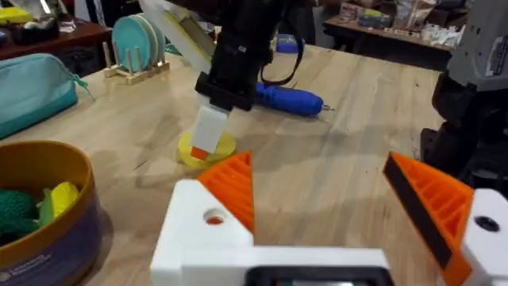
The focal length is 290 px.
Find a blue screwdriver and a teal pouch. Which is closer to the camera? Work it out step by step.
Blue screwdriver: at (297, 102), depth ≈ 54.9 cm
Teal pouch: at (37, 80), depth ≈ 48.6 cm
Depths: 48.6 < 54.9
Answer: teal pouch
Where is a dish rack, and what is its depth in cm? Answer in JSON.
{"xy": [135, 76], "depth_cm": 63.6}
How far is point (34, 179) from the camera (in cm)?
31.2
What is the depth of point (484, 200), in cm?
15.0
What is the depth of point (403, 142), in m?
0.51
